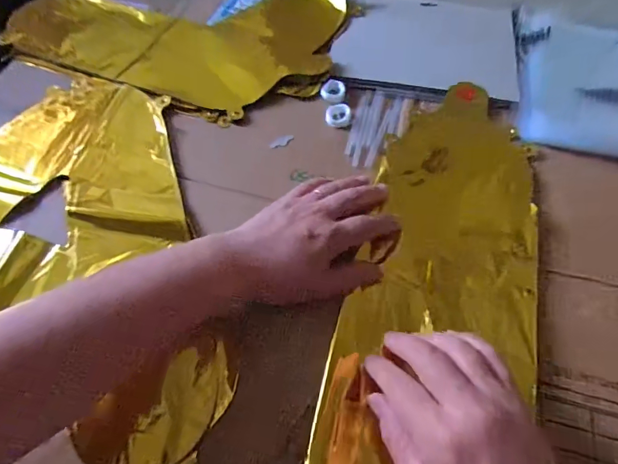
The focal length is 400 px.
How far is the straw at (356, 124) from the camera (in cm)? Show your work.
Endpoints: (366, 92), (348, 156)
Physical span ≈ 7.0 cm
Apparent span = √((366 − 348)² + (156 − 92)²) = 66 px
Depth = focal length × physical span ÷ apparent span = 400 × 7.0 ÷ 66 = 42.4 cm
